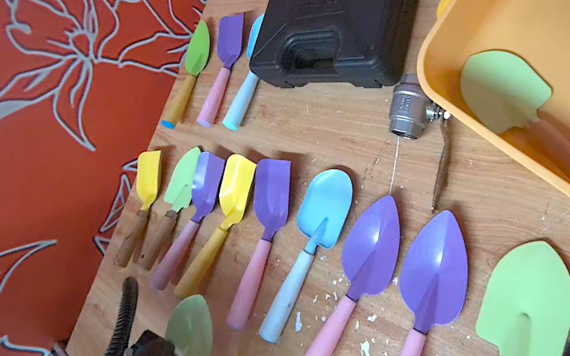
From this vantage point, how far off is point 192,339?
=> 568mm or so.
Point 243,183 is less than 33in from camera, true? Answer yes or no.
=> Yes
